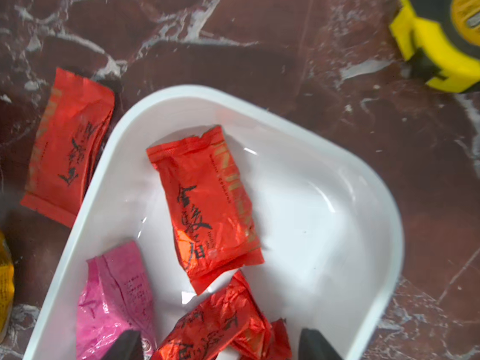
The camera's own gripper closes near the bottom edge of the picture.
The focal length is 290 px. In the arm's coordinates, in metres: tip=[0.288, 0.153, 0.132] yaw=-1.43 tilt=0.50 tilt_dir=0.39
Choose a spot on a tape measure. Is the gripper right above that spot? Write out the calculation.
Tape measure: pixel (472, 26)
Spot straight below the gripper: (239, 264)
Error right in the picture: about 0.129 m
Error up in the picture: about 0.132 m
Picture right, in the arm's axes = (cos(yaw), sin(yaw)) = (cos(-1.43), sin(-1.43)) = (0.140, -0.990)
Picture up, in the arm's axes = (-sin(yaw), cos(yaw)) = (0.990, 0.140)
Move = error right * picture right + error up * picture up = 0.129 * (0.140, -0.990) + 0.132 * (0.990, 0.140) = (0.149, -0.109) m
Goal = tip + move = (0.288, 0.153) + (0.149, -0.109) = (0.437, 0.044) m
Distance to move = sqrt(0.149^2 + (-0.109)^2) = 0.185 m
Lined up (within 0.02 m)? 0.185 >= 0.02, so no
